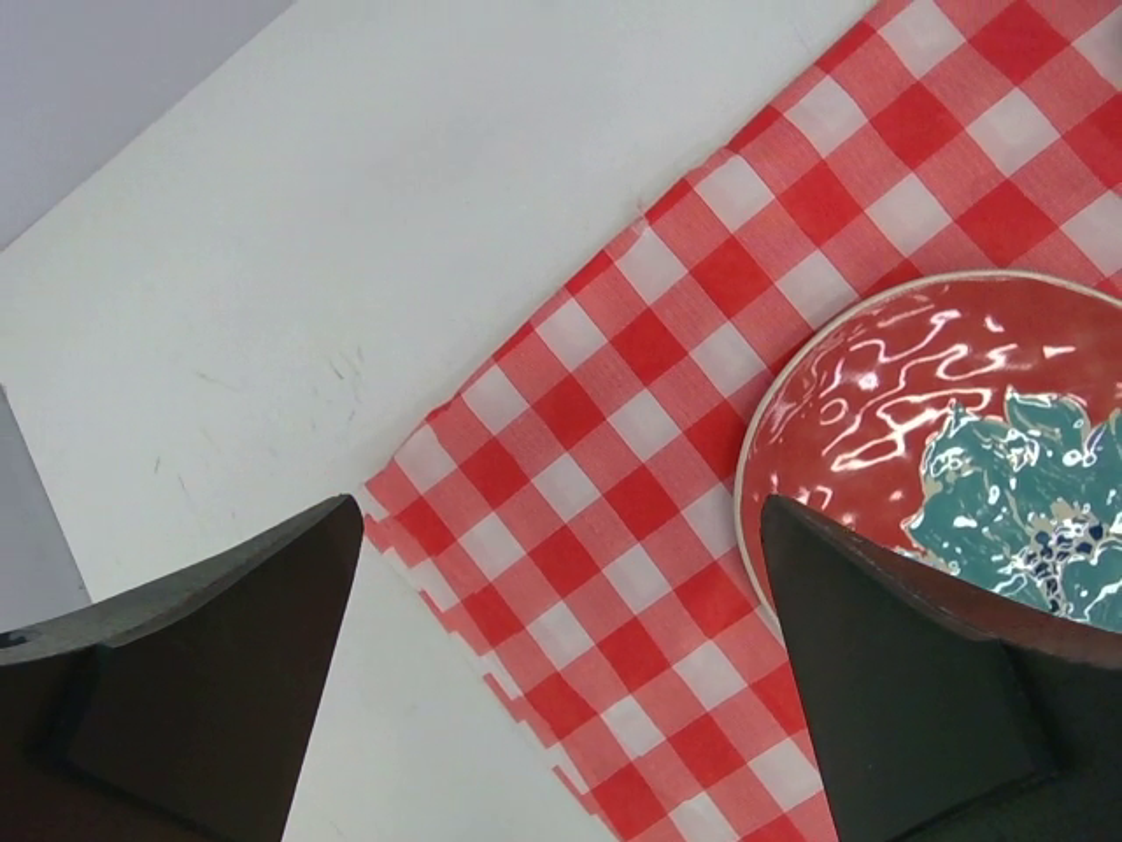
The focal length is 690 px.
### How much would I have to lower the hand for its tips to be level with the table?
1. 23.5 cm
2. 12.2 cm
1

